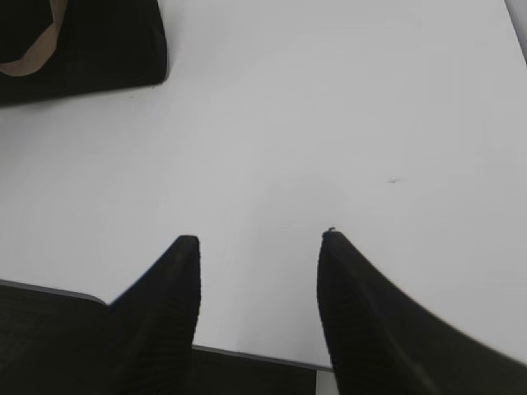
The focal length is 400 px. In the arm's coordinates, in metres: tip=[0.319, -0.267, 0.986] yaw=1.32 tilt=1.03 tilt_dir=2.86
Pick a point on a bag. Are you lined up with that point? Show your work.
Bag: at (81, 41)
Where the gripper would land if lowered straight down: (244, 378)
Offset right in the image ≈ -0.150 m
Offset up in the image ≈ 0.269 m
Image right, in the arm's axes = (cos(yaw), sin(yaw)) = (cos(1.32), sin(1.32)) = (0.248, 0.969)
Image up, in the arm's axes = (-sin(yaw), cos(yaw)) = (-0.969, 0.248)
Move = offset right × image right + offset up × image up = -0.150 × (0.248, 0.969) + 0.269 × (-0.969, 0.248) = (-0.298, -0.079) m
New position = tip + move = (0.319, -0.267) + (-0.298, -0.079) = (0.021, -0.346) m
Length of the move = √((-0.298)² + (-0.079)²) = 0.308 m
Lined up (within 0.02 m)? 0.308 ≥ 0.02, so no
